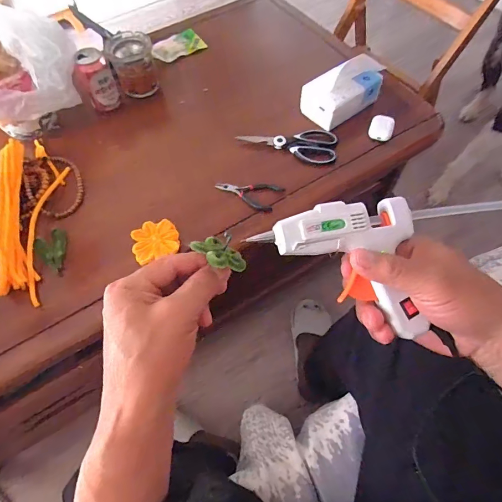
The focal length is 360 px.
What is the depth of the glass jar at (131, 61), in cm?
80.6
